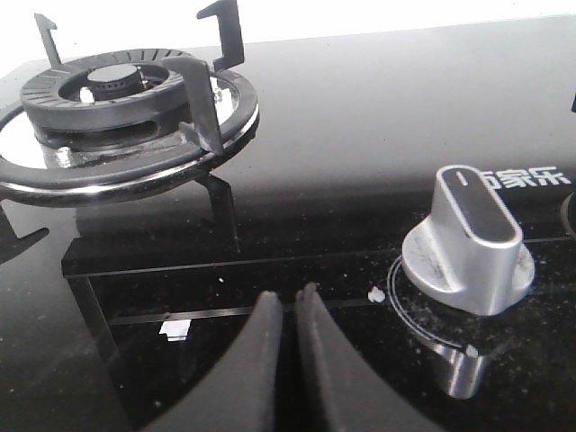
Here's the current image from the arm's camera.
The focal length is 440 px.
depth of the silver control knob at pixel 468,238 = 13.4 cm
estimated depth of the point at 494,406 = 12.7 cm
range offset the point at 431,254 behind the point at 216,397 = 8.8 cm
range to the point at 416,264 = 15.8 cm
